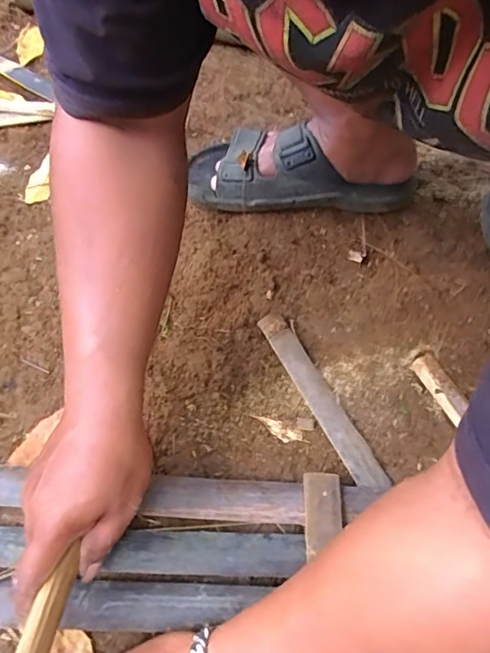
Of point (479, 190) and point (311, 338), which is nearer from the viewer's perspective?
point (311, 338)

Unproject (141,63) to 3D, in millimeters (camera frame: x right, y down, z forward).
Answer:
(-62, -158, 310)

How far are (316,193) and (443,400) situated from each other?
10.96 inches

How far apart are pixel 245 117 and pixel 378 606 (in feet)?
2.164

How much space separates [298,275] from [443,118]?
34.3 cm

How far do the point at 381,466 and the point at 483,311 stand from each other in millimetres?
220

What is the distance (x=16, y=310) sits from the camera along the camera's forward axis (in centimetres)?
54.7

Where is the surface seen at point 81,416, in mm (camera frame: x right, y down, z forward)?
(-114, 62, 359)

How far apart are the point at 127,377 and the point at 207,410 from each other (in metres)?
0.142

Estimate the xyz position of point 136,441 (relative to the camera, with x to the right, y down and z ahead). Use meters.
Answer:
(-0.076, 0.081, 0.365)

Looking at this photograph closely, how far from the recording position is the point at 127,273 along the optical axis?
1.187 ft

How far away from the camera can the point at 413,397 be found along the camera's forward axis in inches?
19.70

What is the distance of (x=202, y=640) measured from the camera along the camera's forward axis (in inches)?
12.89

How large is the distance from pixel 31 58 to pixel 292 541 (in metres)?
0.783

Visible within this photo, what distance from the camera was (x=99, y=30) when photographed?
0.936 feet

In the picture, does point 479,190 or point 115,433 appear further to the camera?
point 479,190

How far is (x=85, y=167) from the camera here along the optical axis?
1.138 feet

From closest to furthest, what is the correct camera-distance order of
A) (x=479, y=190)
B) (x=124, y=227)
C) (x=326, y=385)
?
(x=124, y=227) → (x=326, y=385) → (x=479, y=190)

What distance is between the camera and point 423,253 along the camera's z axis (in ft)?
1.995

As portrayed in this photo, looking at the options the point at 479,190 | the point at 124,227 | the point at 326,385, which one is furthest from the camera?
the point at 479,190

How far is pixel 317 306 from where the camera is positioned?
56.7 centimetres

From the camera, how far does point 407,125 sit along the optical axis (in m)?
0.301

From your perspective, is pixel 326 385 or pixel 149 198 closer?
pixel 149 198
